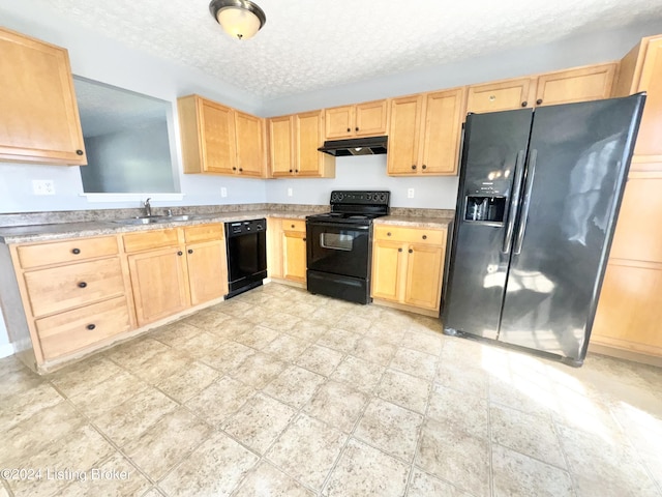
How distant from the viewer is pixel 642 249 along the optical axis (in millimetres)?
1803

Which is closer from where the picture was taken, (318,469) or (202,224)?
(318,469)

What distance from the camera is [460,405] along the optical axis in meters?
1.54

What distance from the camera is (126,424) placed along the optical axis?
139 cm

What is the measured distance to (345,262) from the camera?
9.41 ft

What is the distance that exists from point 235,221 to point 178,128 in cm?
114

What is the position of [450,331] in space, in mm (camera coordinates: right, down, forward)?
(1042, 726, 2299)

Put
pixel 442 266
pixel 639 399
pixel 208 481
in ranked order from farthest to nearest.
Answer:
pixel 442 266 → pixel 639 399 → pixel 208 481

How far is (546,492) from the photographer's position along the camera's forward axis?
109cm

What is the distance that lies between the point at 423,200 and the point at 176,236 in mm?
2546

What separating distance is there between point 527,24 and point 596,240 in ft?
5.65

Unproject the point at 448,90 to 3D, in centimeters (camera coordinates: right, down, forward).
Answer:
(108, -146, 243)

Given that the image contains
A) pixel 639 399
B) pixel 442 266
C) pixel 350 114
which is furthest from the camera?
pixel 350 114

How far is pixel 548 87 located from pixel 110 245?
11.9 feet

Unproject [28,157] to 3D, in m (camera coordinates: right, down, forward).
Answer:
(-2.01, -0.60, 1.75)

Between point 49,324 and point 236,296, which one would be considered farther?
point 236,296

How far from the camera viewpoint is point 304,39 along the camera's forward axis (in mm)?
2275

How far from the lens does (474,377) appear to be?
5.84ft

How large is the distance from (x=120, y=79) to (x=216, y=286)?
2109 mm

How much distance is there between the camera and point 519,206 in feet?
6.18

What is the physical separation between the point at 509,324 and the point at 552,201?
957 mm

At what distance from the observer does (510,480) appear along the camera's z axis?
113cm
